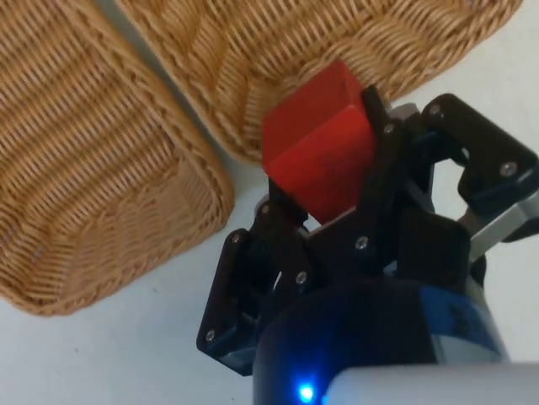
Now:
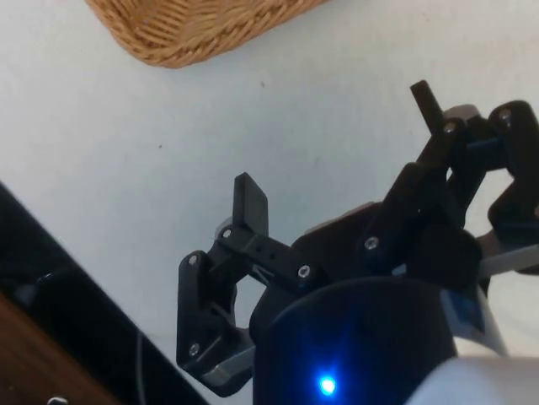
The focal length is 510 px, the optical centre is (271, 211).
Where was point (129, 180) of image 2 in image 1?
[53, 382]
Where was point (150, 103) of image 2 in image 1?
[59, 320]
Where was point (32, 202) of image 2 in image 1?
out of view
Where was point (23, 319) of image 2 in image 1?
out of view
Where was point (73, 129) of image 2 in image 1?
out of view
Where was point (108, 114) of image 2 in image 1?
[23, 334]
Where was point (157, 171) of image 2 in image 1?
[77, 371]
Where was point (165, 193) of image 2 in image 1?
[89, 387]
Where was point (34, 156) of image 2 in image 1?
out of view
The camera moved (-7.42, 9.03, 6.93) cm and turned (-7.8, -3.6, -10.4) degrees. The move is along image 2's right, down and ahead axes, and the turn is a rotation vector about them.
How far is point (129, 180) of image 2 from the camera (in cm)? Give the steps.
In image 1: (53, 382)
Lens distortion: small
Corrected for the turn = (53, 382) rotated by (7.8, 3.6, 10.4) degrees = (76, 268)
Parallax in y = 268 − 180 = 88 px
Pixels from centre = 268 − 211 = 57 px
Depth = (focal length × move down − pixels from centre × move ahead) / parallax = (510 × 9.03 − 57 × 6.93) / 88 = (4605.3 − 395.01) / 88 = 4210.29 / 88 = 47.8 cm
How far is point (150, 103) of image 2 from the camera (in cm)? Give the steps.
In image 1: (59, 320)
Lens distortion: small
Corrected for the turn = (59, 320) rotated by (7.8, 3.6, 10.4) degrees = (89, 212)
Parallax in y = 212 − 103 = 109 px
Pixels from centre = 212 − 211 = 1 px
Depth = (focal length × move down − pixels from centre × move ahead) / parallax = (510 × 9.03 − 1 × 6.93) / 109 = (4605.3 − 6.93) / 109 = 4598.37 / 109 = 42.2 cm
